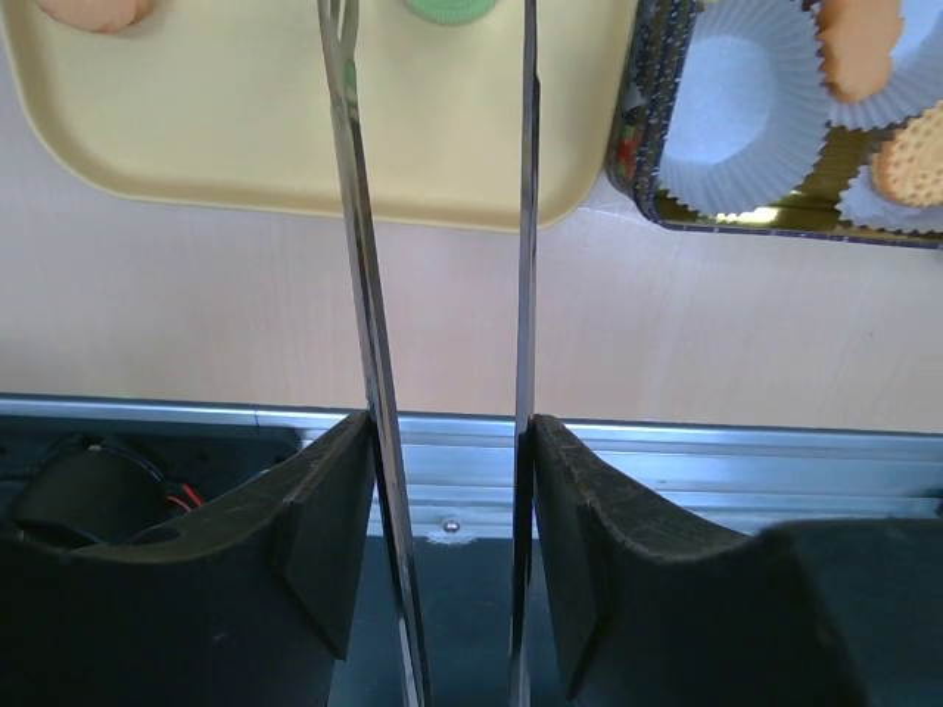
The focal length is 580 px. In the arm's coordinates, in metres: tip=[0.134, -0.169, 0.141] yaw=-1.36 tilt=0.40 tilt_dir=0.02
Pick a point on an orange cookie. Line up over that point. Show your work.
Orange cookie: pixel (859, 30)
Where the gripper would land: (440, 261)
Gap right in the image: about 0.153 m
Gap up in the image: about 0.092 m
Image right, in the arm's axes = (cos(yaw), sin(yaw)) = (cos(-1.36), sin(-1.36)) = (0.209, -0.978)
Image up, in the arm's axes = (-sin(yaw), cos(yaw)) = (0.978, 0.209)
Move = gap right * image right + gap up * image up = 0.153 * (0.209, -0.978) + 0.092 * (0.978, 0.209) = (0.122, -0.130) m
Target = tip + move = (0.134, -0.169) + (0.122, -0.130) = (0.256, -0.299) m
Length of the move = sqrt(0.122^2 + (-0.130)^2) = 0.178 m
Lined up before moving (within 0.02 m)? 0.178 >= 0.02, so no
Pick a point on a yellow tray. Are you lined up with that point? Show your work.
Yellow tray: pixel (198, 106)
Where the gripper would land: (440, 261)
Gap right in the image: about -0.093 m
Gap up in the image: about 0.068 m
Image right, in the arm's axes = (cos(yaw), sin(yaw)) = (cos(-1.36), sin(-1.36)) = (0.209, -0.978)
Image up, in the arm's axes = (-sin(yaw), cos(yaw)) = (0.978, 0.209)
Move = gap right * image right + gap up * image up = -0.093 * (0.209, -0.978) + 0.068 * (0.978, 0.209) = (0.047, 0.105) m
Target = tip + move = (0.134, -0.169) + (0.047, 0.105) = (0.181, -0.064) m
Length of the move = sqrt(0.047^2 + 0.105^2) = 0.115 m
Lined up (within 0.02 m)? 0.115 >= 0.02, so no
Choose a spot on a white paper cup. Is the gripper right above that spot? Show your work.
White paper cup: pixel (747, 128)
Where the gripper would land: (440, 261)
Gap right in the image: about 0.126 m
Gap up in the image: about 0.058 m
Image right, in the arm's axes = (cos(yaw), sin(yaw)) = (cos(-1.36), sin(-1.36)) = (0.209, -0.978)
Image up, in the arm's axes = (-sin(yaw), cos(yaw)) = (0.978, 0.209)
Move = gap right * image right + gap up * image up = 0.126 * (0.209, -0.978) + 0.058 * (0.978, 0.209) = (0.083, -0.111) m
Target = tip + move = (0.134, -0.169) + (0.083, -0.111) = (0.217, -0.280) m
Length of the move = sqrt(0.083^2 + (-0.111)^2) = 0.139 m
Lined up (within 0.02 m)? 0.139 >= 0.02, so no
